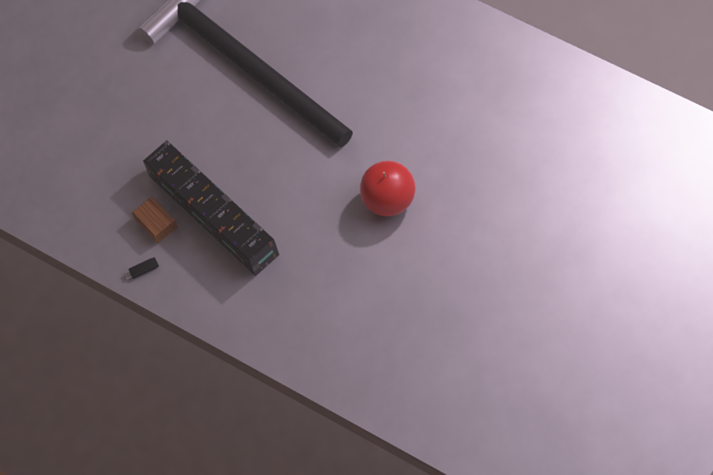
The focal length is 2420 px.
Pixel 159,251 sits 2.85 metres from the camera.
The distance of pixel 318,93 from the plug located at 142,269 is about 0.30 metres.
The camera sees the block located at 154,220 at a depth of 2.84 metres.
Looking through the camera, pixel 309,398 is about 2.74 metres away.
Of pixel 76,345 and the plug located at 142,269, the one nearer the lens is the plug located at 142,269.
